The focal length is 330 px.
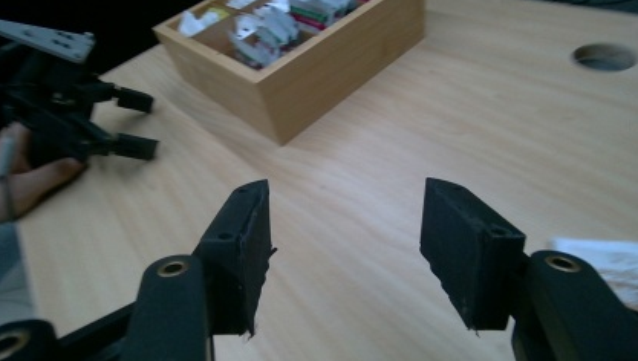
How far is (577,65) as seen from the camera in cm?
31.7

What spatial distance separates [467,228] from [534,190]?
20.7 cm

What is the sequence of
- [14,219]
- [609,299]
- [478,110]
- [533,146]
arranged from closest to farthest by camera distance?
[609,299], [533,146], [478,110], [14,219]

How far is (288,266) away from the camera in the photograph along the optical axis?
0.804ft

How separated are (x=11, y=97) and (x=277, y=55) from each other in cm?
23.5

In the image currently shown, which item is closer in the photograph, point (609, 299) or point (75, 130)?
point (609, 299)

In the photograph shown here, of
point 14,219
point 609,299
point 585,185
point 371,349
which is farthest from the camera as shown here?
point 14,219

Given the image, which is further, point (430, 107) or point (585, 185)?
point (430, 107)

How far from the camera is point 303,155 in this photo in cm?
31.5

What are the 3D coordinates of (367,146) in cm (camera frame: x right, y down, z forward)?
(4.5, -3.2, 30.6)

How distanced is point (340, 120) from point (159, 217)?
19.5cm

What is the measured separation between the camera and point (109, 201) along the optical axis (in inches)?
13.06

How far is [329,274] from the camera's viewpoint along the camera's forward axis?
23.4 centimetres

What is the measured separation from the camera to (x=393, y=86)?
35.4 cm

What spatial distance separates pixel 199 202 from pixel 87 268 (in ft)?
0.35

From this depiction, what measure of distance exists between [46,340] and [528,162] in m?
0.29

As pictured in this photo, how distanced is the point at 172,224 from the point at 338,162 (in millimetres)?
158

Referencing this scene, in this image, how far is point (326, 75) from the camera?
1.059 feet

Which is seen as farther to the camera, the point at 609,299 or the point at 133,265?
the point at 133,265

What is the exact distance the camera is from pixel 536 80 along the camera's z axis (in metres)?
0.32

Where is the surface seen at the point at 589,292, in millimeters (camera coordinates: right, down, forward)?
(48, 20, 58)

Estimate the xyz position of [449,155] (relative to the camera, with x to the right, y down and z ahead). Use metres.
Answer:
(0.109, -0.021, 0.279)

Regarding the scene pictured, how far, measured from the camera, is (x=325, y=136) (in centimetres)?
32.6
